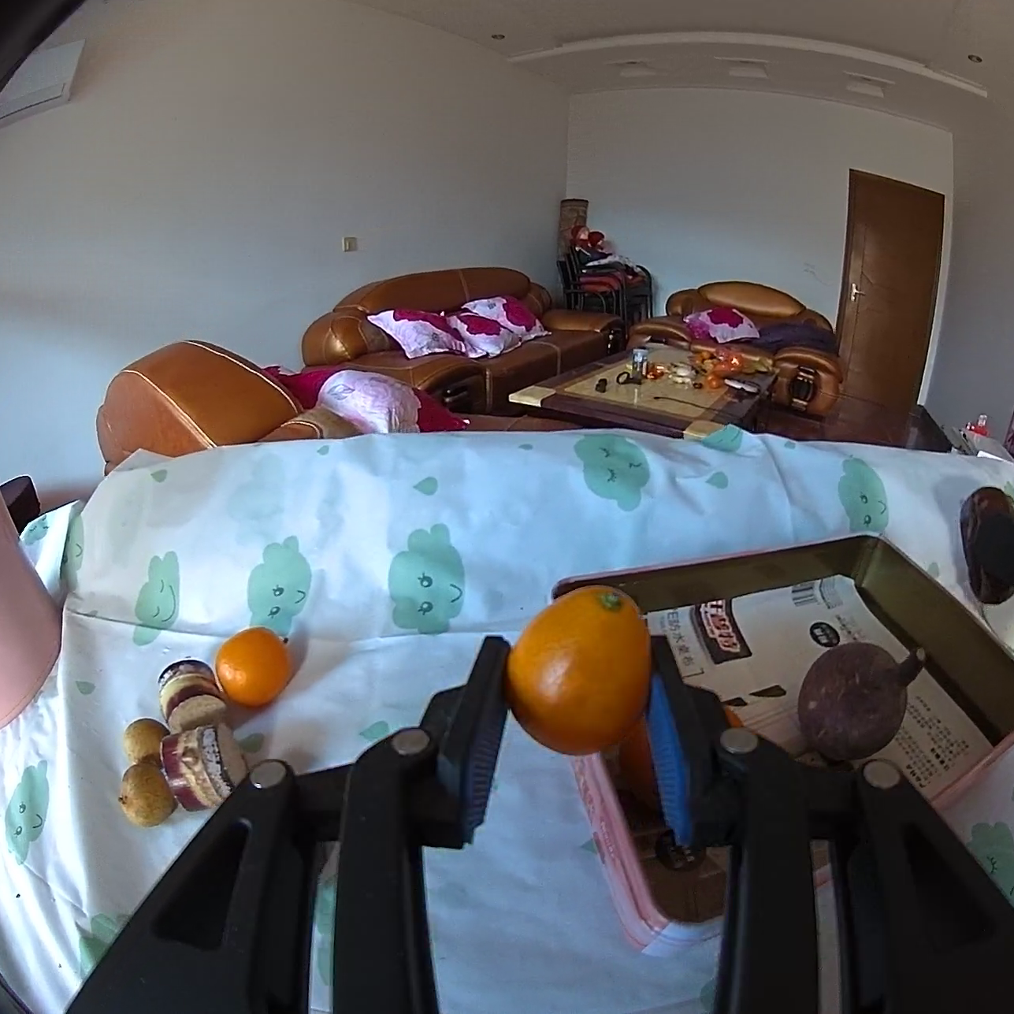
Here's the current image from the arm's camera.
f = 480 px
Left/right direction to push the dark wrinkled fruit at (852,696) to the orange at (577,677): left.
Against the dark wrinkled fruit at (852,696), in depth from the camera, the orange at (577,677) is closer.
